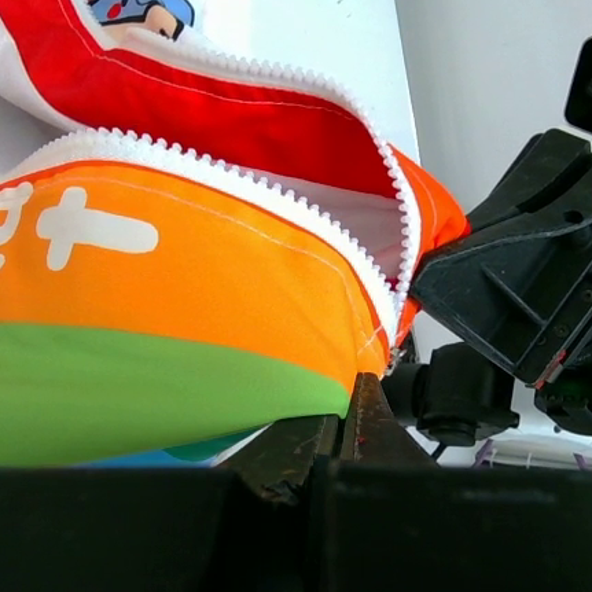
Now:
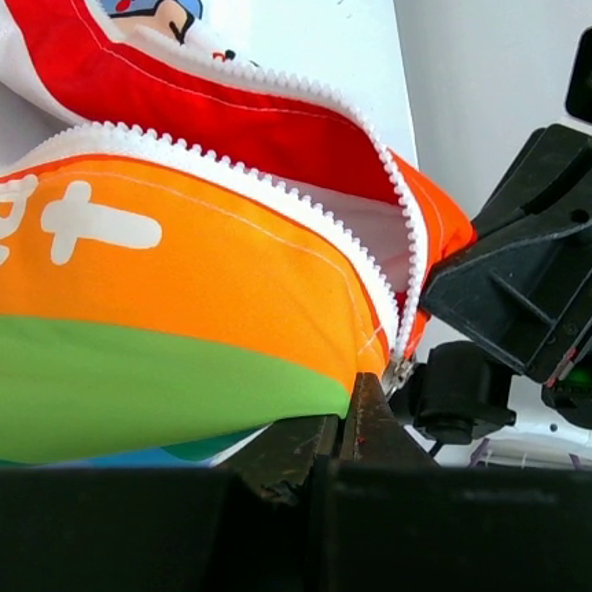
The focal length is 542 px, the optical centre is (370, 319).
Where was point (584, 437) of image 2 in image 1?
[588, 438]
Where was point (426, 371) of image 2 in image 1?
[428, 373]
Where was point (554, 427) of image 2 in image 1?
[557, 429]
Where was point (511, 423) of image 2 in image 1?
[515, 425]
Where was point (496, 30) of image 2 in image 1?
[498, 28]
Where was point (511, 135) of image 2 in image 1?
[512, 136]
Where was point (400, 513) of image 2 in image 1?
on the gripper
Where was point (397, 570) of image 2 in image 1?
on the gripper
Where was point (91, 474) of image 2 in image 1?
on the gripper
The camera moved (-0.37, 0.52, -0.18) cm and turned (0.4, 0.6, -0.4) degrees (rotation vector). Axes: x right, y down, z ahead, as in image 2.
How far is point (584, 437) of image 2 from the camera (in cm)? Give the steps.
Match in image 1: (588, 438)
Lens distortion: small
Corrected for the turn = (588, 438) rotated by (-0.4, -0.6, 0.4) degrees = (581, 443)
Shift in y = 443 - 437 = 6 px, too small to triangulate
Depth ~ 46.8 cm
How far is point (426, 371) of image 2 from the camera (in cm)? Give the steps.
Match in image 1: (428, 373)
Lens distortion: small
Corrected for the turn = (428, 373) rotated by (-0.4, -0.6, 0.4) degrees = (422, 377)
Shift in y = 377 - 371 = 6 px, too small to triangulate
Depth ~ 49.7 cm
